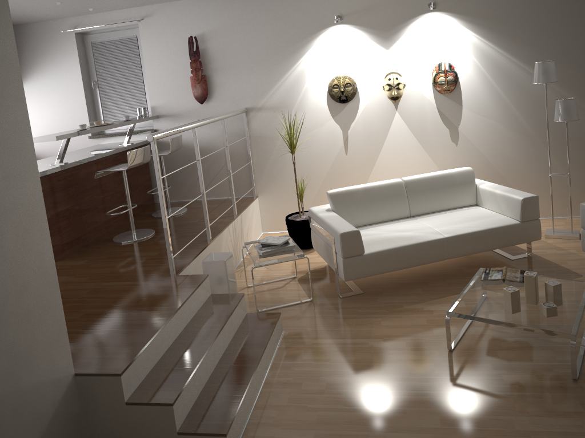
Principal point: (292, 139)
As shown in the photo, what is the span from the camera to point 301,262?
191 inches

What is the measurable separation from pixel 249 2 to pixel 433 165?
2.71 metres

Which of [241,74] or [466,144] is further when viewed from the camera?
[241,74]

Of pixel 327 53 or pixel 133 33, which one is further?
pixel 133 33

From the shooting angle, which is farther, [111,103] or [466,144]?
[111,103]

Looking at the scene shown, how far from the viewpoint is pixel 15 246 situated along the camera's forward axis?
2171mm

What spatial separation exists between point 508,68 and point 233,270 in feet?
11.3

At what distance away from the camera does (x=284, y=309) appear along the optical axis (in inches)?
154

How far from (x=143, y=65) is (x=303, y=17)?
2.07 metres

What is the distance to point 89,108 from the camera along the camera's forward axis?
619 centimetres

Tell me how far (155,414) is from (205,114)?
382cm

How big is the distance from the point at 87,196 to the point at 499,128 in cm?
421

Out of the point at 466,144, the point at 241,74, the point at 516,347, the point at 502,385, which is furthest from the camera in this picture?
the point at 241,74

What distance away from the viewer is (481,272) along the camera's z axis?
357cm

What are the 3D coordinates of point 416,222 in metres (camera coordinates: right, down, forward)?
(1.08, 0.73, 4.38)

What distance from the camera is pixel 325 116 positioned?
5.59 m

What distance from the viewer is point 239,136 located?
19.1ft

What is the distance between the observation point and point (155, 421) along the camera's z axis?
2.42 metres

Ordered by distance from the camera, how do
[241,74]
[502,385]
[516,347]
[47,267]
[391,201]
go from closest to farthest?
1. [47,267]
2. [502,385]
3. [516,347]
4. [391,201]
5. [241,74]

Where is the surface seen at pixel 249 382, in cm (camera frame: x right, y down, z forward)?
(-23, 134, 275)

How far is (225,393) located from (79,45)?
4806 mm

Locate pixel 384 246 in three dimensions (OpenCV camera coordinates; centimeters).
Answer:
(72, 85, 392)

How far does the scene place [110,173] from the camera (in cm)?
482
